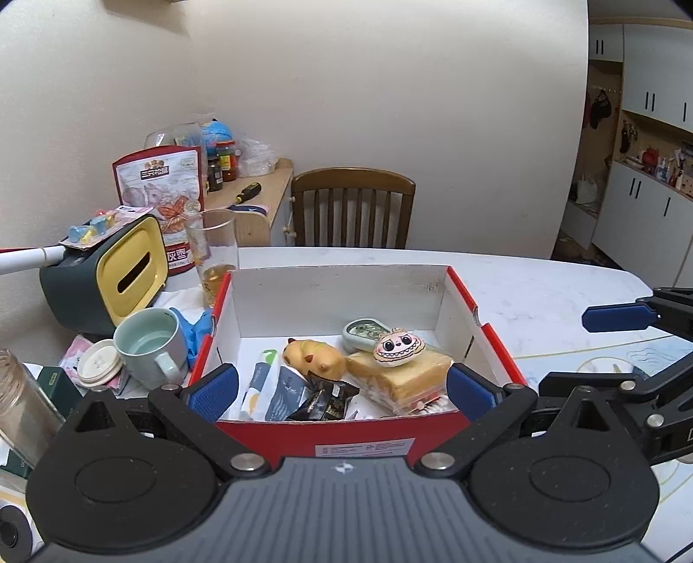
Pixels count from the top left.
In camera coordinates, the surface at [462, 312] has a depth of 36cm.
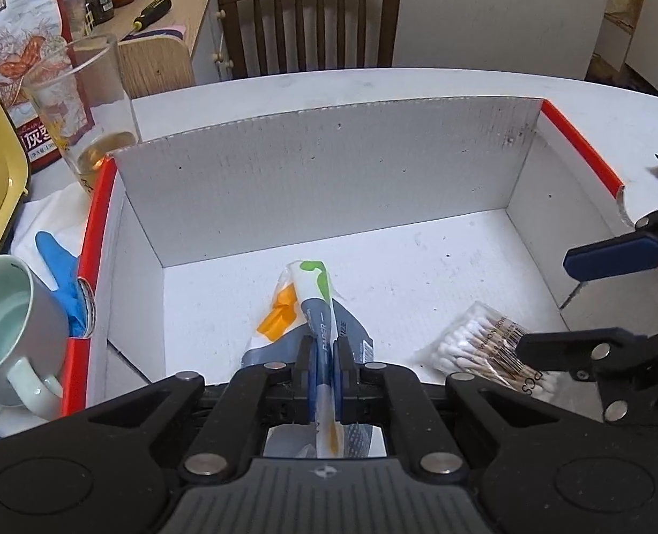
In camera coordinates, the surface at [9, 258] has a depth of 19cm.
